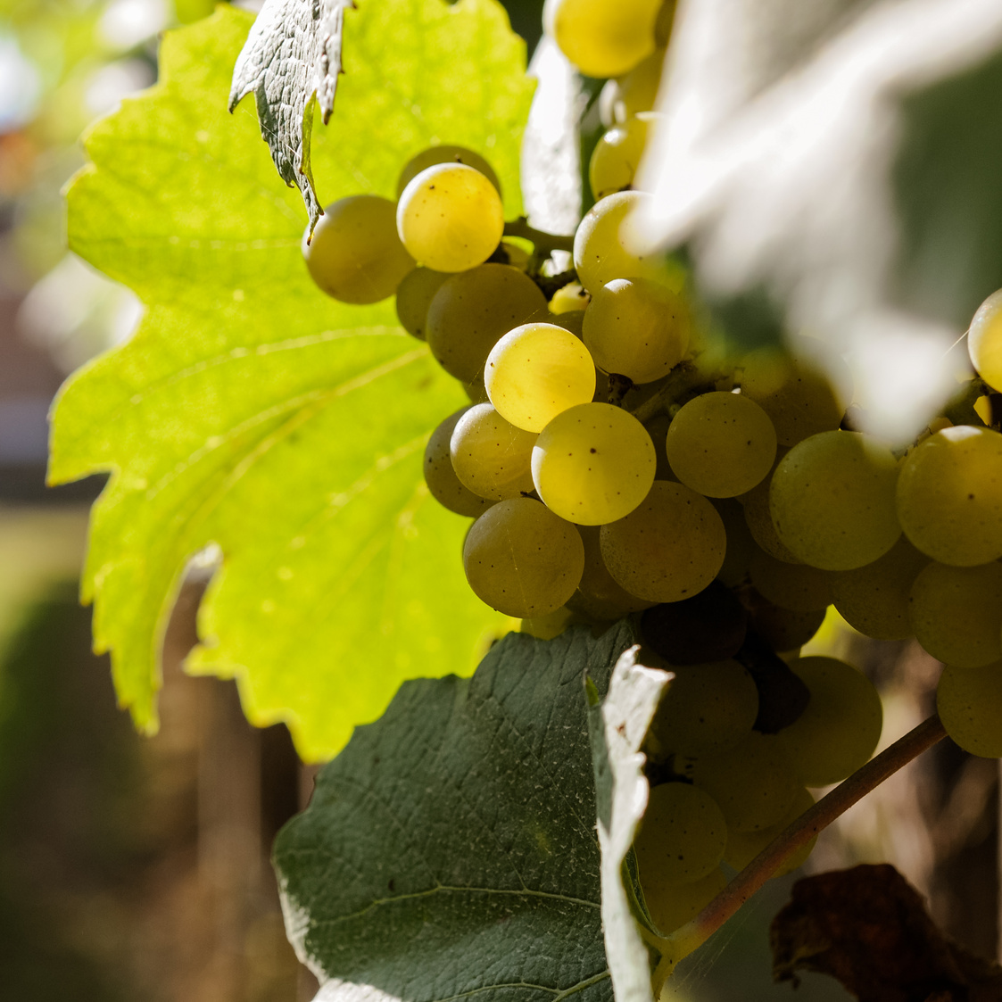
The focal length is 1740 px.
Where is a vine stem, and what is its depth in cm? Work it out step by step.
Pixel: (803, 835)
Endpoints: (667, 953), (936, 717)
Apparent size = √((936 - 667)² + (953 - 717)²) = 358 px
Actual size ≈ 4.0 cm
Distance = focal length · actual size / apparent size = 1740 · 4.0 / 358 = 19.4 cm
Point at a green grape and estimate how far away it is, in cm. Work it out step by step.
Pixel: (964, 495)
Endpoints: (952, 563), (976, 427)
Apparent size = √((976 - 952)² + (563 - 427)²) = 138 px
Actual size ≈ 1.4 cm
Distance = focal length · actual size / apparent size = 1740 · 1.4 / 138 = 17.7 cm
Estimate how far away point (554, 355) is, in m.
0.21
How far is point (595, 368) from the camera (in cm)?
21.2
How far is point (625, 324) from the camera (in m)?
0.20
